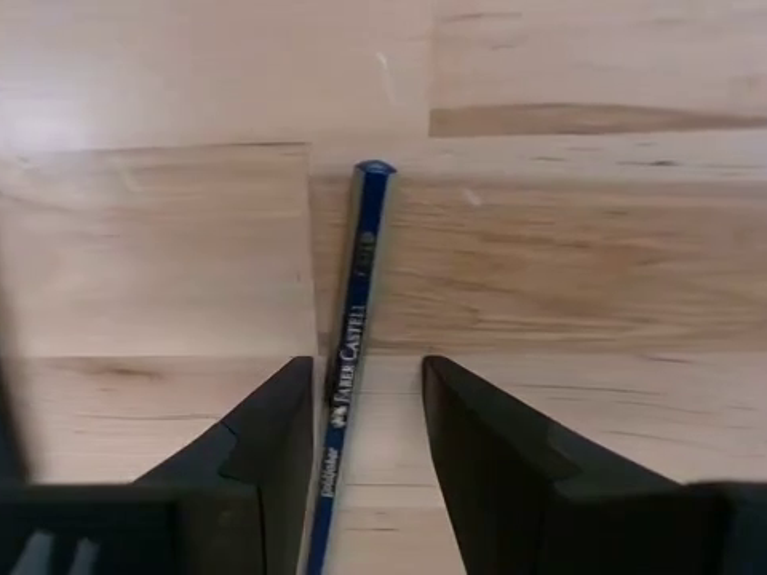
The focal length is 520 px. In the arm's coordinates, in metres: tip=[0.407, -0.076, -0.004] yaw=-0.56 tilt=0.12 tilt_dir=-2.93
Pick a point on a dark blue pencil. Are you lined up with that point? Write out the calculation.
Dark blue pencil: at (373, 173)
Going straight down, the gripper lands at: (377, 370)
Offset right in the picture: about -0.003 m
Offset up in the picture: about 0.042 m
Picture right, in the arm's axes = (cos(yaw), sin(yaw)) = (cos(-0.56), sin(-0.56)) = (0.847, -0.531)
Picture up, in the arm's axes = (-sin(yaw), cos(yaw)) = (0.531, 0.847)
Move = offset right * picture right + offset up * picture up = -0.003 * (0.847, -0.531) + 0.042 * (0.531, 0.847) = (0.020, 0.037) m
Goal = tip + move = (0.407, -0.076) + (0.020, 0.037) = (0.427, -0.039) m
Distance to move = sqrt(0.020^2 + 0.037^2) = 0.042 m
Lined up (within 0.02 m)? 0.042 >= 0.02, so no
